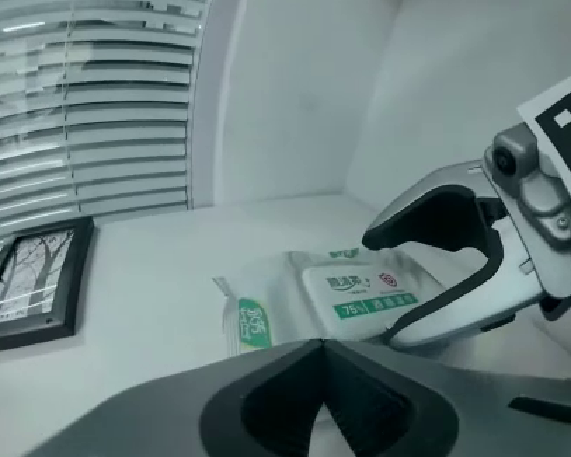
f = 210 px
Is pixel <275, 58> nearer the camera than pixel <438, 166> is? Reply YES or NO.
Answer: YES
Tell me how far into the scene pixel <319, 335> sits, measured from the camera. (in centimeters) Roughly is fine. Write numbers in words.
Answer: eleven centimetres
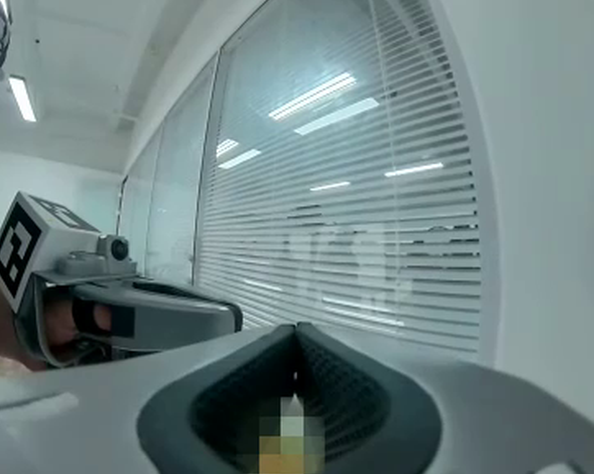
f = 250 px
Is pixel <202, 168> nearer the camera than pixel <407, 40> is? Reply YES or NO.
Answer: NO
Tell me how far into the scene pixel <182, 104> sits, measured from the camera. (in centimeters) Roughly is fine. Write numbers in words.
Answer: one hundred sixty-two centimetres
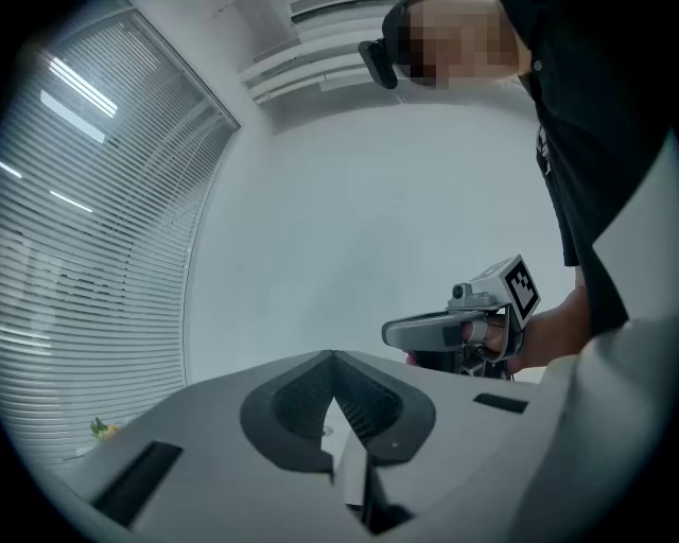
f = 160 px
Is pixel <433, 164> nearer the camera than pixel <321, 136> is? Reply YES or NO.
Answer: YES
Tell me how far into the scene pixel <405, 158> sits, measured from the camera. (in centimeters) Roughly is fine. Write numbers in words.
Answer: seventy-four centimetres
